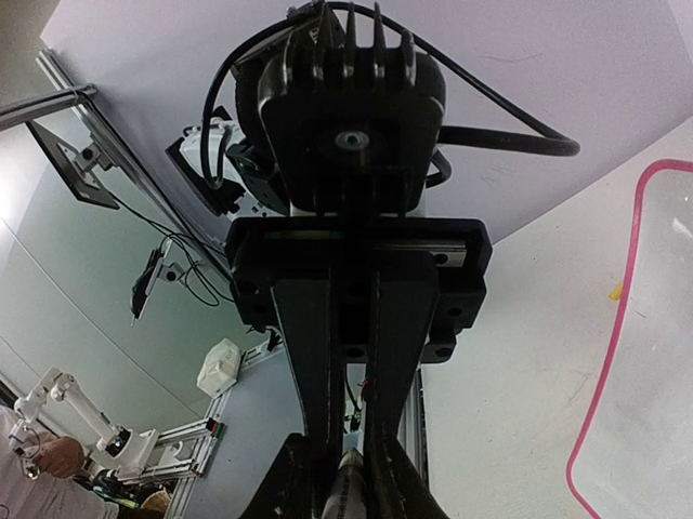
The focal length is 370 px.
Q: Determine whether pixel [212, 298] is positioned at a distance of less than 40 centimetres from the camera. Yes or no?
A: no
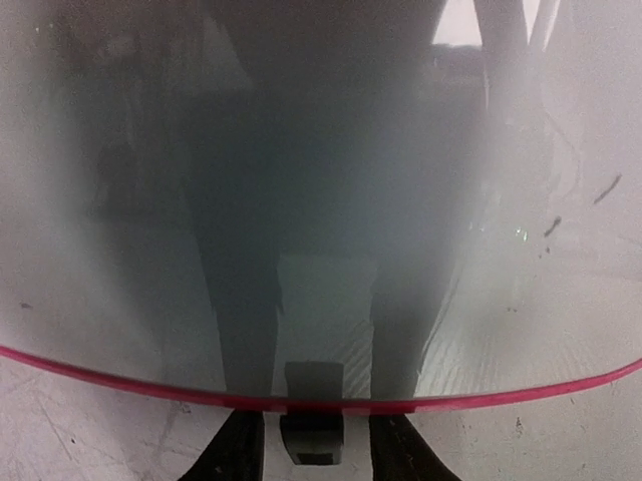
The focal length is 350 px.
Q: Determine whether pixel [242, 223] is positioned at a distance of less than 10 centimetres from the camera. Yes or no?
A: yes
